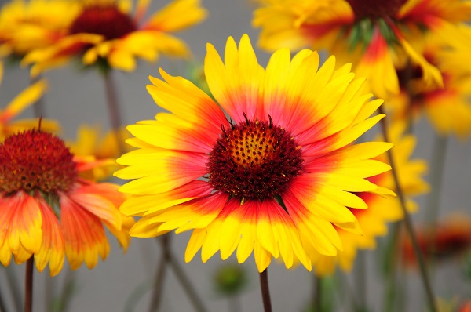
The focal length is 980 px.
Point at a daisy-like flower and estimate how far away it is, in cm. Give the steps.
Position in the image: (254, 157)
Edge pixels: (120, 190), (381, 117)
Size in the image = √((381 - 120)² + (190 - 117)²) = 271 px
Physical size ≈ 7.1 cm
Depth = focal length · physical size / size in the image = 980 · 7.1 / 271 = 25.7 cm
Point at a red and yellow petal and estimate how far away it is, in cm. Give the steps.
Position in the image: (50, 241)
Edge pixels: (41, 197), (52, 275)
Size in the image = √((52 - 41)² + (275 - 197)²) = 79 px
Physical size ≈ 2.0 cm
Depth = focal length · physical size / size in the image = 980 · 2.0 / 79 = 24.8 cm
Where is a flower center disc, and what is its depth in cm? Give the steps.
Position in the image: (253, 160)
Edge pixels: (209, 168), (300, 152)
Size in the image = √((300 - 209)² + (168 - 152)²) = 92 px
Physical size ≈ 2.5 cm
Depth = focal length · physical size / size in the image = 980 · 2.5 / 92 = 26.6 cm
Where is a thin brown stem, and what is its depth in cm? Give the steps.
Position in the image: (114, 109)
Edge pixels: (107, 71), (121, 154)
Size in the image = √((121 - 107)² + (154 - 71)²) = 84 px
Physical size ≈ 3.2 cm
Depth = focal length · physical size / size in the image = 980 · 3.2 / 84 = 37.3 cm
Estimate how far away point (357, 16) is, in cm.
30.0
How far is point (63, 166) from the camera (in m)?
0.276
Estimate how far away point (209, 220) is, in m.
0.241
